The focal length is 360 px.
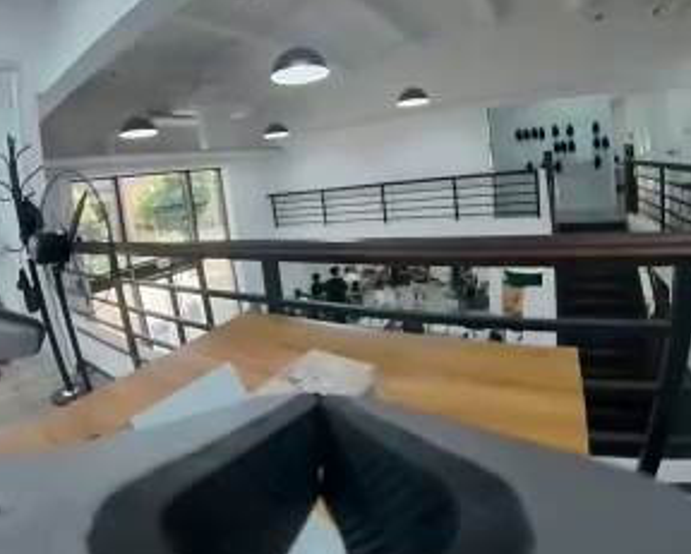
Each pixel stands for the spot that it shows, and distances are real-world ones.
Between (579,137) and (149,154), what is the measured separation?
24.539 ft

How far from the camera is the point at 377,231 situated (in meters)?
7.04

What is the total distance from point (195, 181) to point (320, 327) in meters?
6.58

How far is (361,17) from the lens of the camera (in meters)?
4.35

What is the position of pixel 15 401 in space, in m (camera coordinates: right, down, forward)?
(-2.237, 0.950, 1.930)

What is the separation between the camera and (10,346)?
0.21m

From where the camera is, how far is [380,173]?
22.411 feet

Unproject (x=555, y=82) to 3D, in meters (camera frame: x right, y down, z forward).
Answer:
(3.449, -3.018, 4.873)

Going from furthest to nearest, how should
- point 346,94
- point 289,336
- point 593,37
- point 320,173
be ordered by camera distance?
point 320,173 > point 346,94 > point 593,37 > point 289,336

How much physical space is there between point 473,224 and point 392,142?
2.18m

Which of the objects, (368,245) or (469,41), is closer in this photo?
(368,245)

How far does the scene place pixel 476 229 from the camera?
6.25 metres

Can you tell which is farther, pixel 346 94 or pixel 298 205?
pixel 298 205

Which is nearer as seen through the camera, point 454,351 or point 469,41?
point 454,351

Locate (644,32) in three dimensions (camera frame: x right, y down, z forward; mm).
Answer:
(4731, -3571, 3931)

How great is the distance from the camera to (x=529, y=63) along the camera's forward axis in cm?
493.1

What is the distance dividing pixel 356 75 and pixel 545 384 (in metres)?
6.73

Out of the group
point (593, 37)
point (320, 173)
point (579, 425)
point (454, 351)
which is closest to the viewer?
point (579, 425)

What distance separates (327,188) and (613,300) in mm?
5433

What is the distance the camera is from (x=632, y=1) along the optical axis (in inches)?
147.63

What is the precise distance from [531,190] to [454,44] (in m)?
2.91

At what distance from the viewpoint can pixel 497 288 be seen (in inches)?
258.70

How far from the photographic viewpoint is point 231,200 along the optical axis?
6.88m
